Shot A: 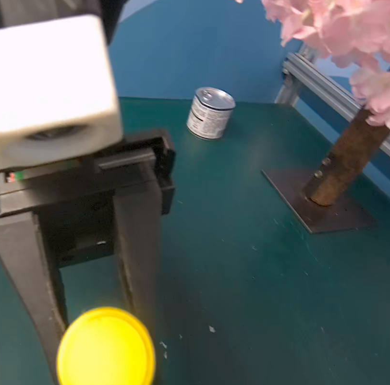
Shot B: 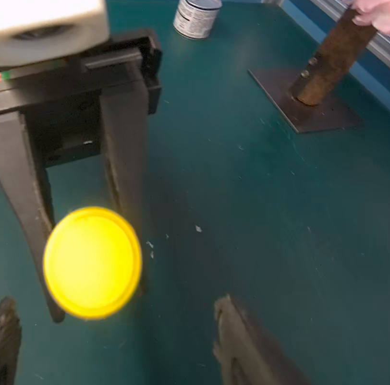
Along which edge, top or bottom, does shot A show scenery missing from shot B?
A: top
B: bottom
A
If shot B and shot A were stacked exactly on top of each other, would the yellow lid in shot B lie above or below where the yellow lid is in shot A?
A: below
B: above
B
